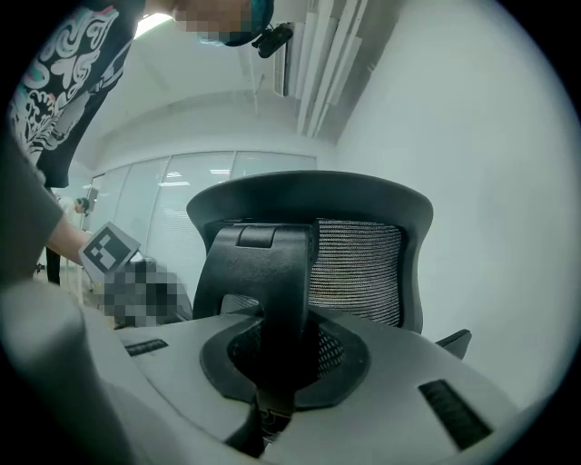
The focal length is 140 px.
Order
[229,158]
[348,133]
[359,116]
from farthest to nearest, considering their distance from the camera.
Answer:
[229,158], [348,133], [359,116]

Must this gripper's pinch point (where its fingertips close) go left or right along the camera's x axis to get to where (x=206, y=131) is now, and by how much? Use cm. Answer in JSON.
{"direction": "left", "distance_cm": 126.1}

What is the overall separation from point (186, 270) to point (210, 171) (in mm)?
1267

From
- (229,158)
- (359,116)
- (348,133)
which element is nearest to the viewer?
(359,116)

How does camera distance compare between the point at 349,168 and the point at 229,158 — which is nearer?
the point at 349,168

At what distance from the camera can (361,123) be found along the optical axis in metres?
1.029

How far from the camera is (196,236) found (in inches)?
56.16

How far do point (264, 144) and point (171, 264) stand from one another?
1950 mm

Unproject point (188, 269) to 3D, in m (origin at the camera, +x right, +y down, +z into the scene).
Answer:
(-1.210, 0.445, 1.372)

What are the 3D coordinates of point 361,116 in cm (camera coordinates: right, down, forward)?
(68.9, -111.9, 101.2)

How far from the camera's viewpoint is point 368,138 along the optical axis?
3.175 ft

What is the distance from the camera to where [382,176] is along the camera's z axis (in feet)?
2.719

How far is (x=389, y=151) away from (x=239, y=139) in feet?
5.894

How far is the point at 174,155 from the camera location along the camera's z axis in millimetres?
1523

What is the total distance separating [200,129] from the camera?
5.230 ft

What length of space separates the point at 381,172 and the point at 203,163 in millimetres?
2009

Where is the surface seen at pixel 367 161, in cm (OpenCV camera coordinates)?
(65.3, -60.3, 100.9)

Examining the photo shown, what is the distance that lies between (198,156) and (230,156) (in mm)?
489

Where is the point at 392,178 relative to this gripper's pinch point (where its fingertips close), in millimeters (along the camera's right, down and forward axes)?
(659, -394, 622)

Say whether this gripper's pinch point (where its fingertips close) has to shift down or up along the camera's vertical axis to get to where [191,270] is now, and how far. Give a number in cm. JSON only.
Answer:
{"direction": "down", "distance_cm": 40.0}

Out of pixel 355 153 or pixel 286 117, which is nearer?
pixel 355 153

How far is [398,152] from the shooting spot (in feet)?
2.147

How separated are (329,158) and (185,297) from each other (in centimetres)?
199.0

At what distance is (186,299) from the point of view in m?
0.182

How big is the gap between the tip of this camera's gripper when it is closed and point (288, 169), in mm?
1727

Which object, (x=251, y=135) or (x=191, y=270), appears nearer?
(x=191, y=270)

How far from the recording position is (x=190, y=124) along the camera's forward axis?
1597 millimetres
